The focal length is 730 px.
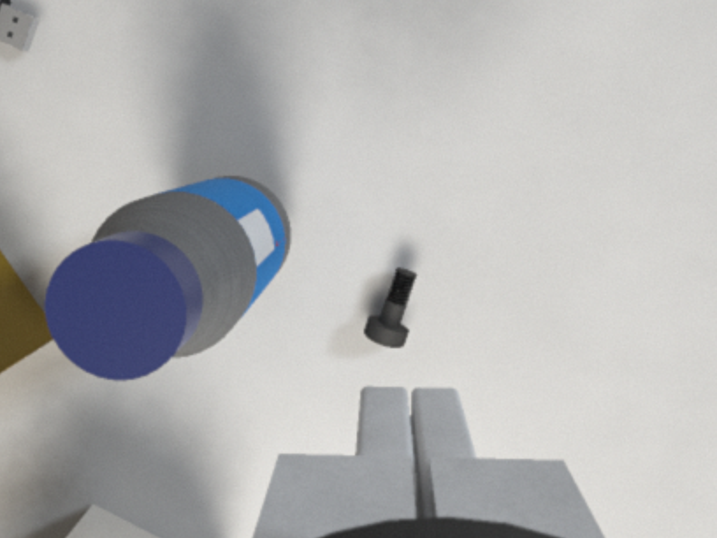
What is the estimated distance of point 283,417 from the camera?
0.272m

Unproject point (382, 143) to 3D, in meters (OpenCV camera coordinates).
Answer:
(0.008, -0.043, 0.251)

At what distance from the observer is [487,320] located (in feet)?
0.857

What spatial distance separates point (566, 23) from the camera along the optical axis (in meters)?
0.241

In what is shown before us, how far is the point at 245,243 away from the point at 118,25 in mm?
112

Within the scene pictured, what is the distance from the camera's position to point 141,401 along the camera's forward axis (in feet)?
0.898

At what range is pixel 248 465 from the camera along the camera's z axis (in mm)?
276

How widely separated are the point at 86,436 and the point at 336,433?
0.095 metres

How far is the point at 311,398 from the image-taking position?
0.886 feet

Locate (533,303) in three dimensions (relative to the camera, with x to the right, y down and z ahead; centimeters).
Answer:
(6.2, 1.2, 25.9)

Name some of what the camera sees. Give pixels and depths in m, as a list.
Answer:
- bottle (167, 276): 0.149 m
- bolt (392, 313): 0.251 m

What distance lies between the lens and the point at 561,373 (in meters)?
0.264

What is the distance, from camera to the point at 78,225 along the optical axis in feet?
0.860

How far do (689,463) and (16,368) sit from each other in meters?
0.251
